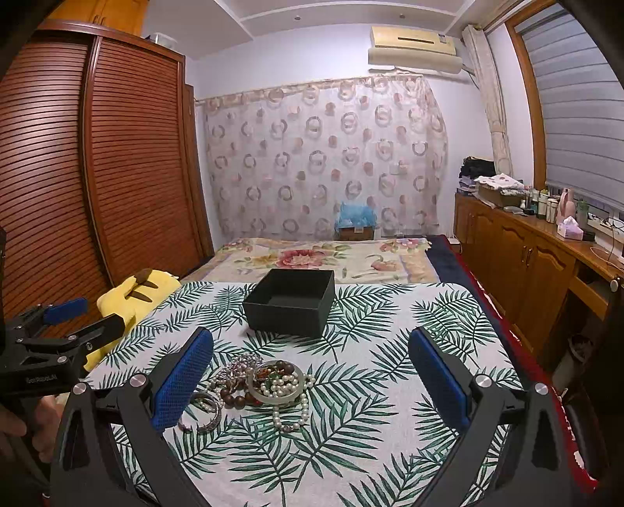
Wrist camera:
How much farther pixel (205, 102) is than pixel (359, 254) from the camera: 0.5 metres.
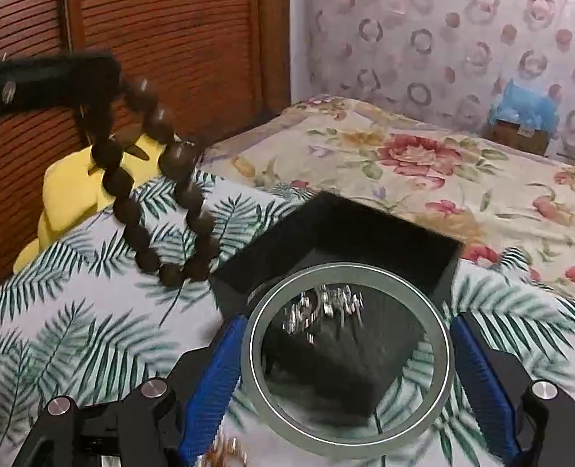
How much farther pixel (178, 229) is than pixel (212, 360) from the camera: 0.3 metres.
